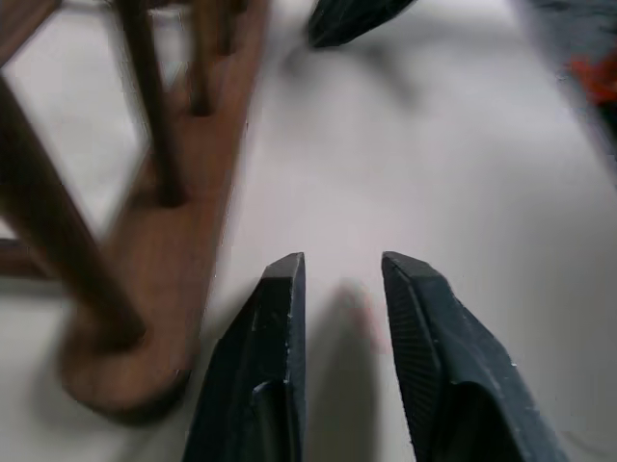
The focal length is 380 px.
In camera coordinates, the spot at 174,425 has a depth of 0.087 m.
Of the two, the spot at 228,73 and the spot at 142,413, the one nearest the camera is the spot at 142,413.
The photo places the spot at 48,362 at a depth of 0.089 m.
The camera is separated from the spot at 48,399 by 0.084 m.
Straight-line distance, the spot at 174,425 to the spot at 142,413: 0.008 m.
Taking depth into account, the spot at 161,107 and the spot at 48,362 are 0.066 m apart.
